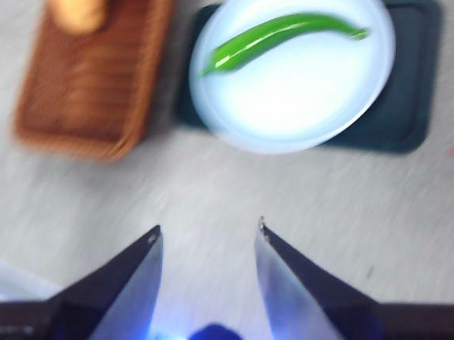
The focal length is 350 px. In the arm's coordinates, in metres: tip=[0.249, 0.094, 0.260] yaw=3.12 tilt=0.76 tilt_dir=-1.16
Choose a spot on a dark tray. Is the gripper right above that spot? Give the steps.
Dark tray: at (394, 126)
Going straight down, the gripper lands at: (303, 269)
Error right in the image ≈ 0.095 m
Error up in the image ≈ 0.132 m
Image right, in the arm's axes = (cos(yaw), sin(yaw)) = (cos(3.12), sin(3.12)) = (-1.000, 0.022)
Image up, in the arm's axes = (-sin(yaw), cos(yaw)) = (-0.022, -1.000)
Move = error right × image right + error up × image up = 0.095 × (-1.000, 0.022) + 0.132 × (-0.022, -1.000) = (-0.098, -0.130) m
Goal = tip + move = (0.249, 0.094) + (-0.098, -0.130) = (0.151, -0.036) m
Length of the move = √((-0.098)² + (-0.130)²) = 0.163 m
Lined up (within 0.02 m)? 0.163 ≥ 0.02, so no
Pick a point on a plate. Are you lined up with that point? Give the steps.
Plate: at (300, 93)
Going straight down, the gripper lands at: (303, 269)
Error right in the image ≈ 0.011 m
Error up in the image ≈ 0.180 m
Image right, in the arm's axes = (cos(yaw), sin(yaw)) = (cos(3.12), sin(3.12)) = (-1.000, 0.022)
Image up, in the arm's axes = (-sin(yaw), cos(yaw)) = (-0.022, -1.000)
Move = error right × image right + error up × image up = 0.011 × (-1.000, 0.022) + 0.180 × (-0.022, -1.000) = (-0.015, -0.180) m
Goal = tip + move = (0.249, 0.094) + (-0.015, -0.180) = (0.234, -0.086) m
Length of the move = √((-0.015)² + (-0.180)²) = 0.181 m
Lined up (within 0.02 m)? 0.181 ≥ 0.02, so no
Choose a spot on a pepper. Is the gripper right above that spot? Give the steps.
Pepper: at (244, 48)
Going straight down, the gripper lands at: (303, 269)
Error right in the image ≈ -0.040 m
Error up in the image ≈ 0.228 m
Image right, in the arm's axes = (cos(yaw), sin(yaw)) = (cos(3.12), sin(3.12)) = (-1.000, 0.022)
Image up, in the arm's axes = (-sin(yaw), cos(yaw)) = (-0.022, -1.000)
Move = error right × image right + error up × image up = -0.040 × (-1.000, 0.022) + 0.228 × (-0.022, -1.000) = (0.035, -0.229) m
Goal = tip + move = (0.249, 0.094) + (0.035, -0.229) = (0.284, -0.135) m
Length of the move = √(0.035² + (-0.229)²) = 0.232 m
Lined up (within 0.02 m)? 0.232 ≥ 0.02, so no
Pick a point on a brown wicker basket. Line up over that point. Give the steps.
Brown wicker basket: at (86, 97)
Going straight down, the gripper lands at: (303, 269)
Error right in the image ≈ -0.268 m
Error up in the image ≈ 0.223 m
Image right, in the arm's axes = (cos(yaw), sin(yaw)) = (cos(3.12), sin(3.12)) = (-1.000, 0.022)
Image up, in the arm's axes = (-sin(yaw), cos(yaw)) = (-0.022, -1.000)
Move = error right × image right + error up × image up = -0.268 × (-1.000, 0.022) + 0.223 × (-0.022, -1.000) = (0.263, -0.229) m
Goal = tip + move = (0.249, 0.094) + (0.263, -0.229) = (0.512, -0.135) m
Length of the move = √(0.263² + (-0.229)²) = 0.349 m
Lined up to begin with (within 0.02 m)? 0.349 ≥ 0.02, so no
